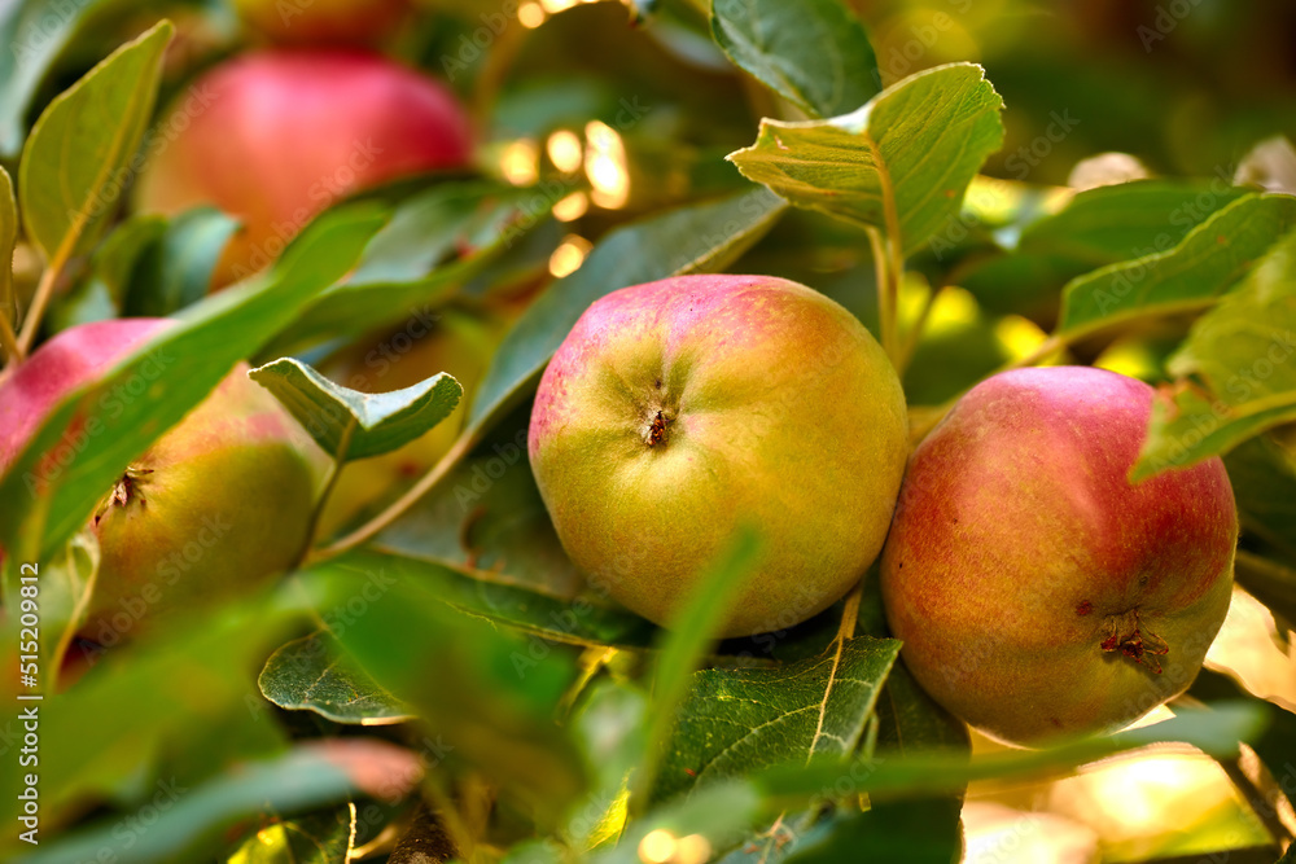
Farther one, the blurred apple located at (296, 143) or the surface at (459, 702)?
The blurred apple located at (296, 143)
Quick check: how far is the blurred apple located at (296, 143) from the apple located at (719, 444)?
Approximately 19.9 cm
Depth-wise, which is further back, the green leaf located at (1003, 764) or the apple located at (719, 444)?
The apple
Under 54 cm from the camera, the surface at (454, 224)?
Yes
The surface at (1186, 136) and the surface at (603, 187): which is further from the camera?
The surface at (1186, 136)
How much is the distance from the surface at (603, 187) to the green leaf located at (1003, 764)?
Approximately 24.3 cm
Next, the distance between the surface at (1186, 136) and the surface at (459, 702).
Approximately 40.4 cm
